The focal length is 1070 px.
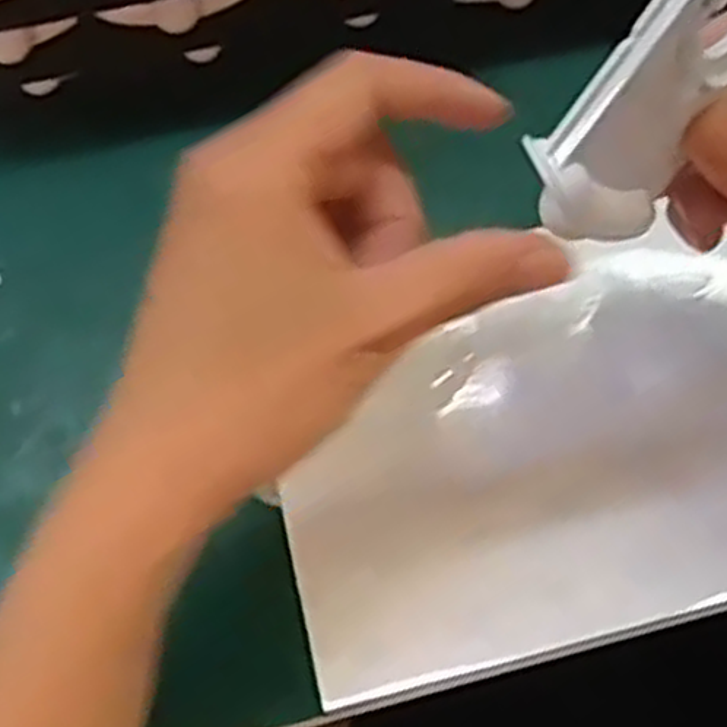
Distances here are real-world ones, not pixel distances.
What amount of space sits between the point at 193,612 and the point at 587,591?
12.3 cm

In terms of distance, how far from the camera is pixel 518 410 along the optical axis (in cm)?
35.1

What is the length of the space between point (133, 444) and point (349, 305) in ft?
0.195

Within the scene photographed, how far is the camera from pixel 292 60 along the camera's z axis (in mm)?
398

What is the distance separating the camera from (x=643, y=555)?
1.100 feet

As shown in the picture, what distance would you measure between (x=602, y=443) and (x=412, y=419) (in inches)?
2.45

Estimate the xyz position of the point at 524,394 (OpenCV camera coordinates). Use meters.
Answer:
(0.053, 0.010, 0.351)

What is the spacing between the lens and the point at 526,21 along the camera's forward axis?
405 millimetres

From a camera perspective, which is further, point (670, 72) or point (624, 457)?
point (624, 457)

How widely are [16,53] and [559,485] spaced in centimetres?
23.4

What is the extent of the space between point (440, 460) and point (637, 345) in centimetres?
7.6

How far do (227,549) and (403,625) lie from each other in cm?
6.1

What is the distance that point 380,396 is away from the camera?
360mm

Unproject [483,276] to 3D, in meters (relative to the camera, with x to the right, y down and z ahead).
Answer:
(0.029, -0.021, 0.250)

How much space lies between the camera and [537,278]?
0.818ft

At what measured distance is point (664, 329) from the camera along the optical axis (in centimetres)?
35.6

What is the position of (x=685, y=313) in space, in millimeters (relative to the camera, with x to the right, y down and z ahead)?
(109, -17, 356)

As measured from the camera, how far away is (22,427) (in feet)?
1.201

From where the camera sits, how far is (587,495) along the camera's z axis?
0.342 meters

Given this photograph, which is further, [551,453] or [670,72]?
[551,453]

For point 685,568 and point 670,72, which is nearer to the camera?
point 670,72
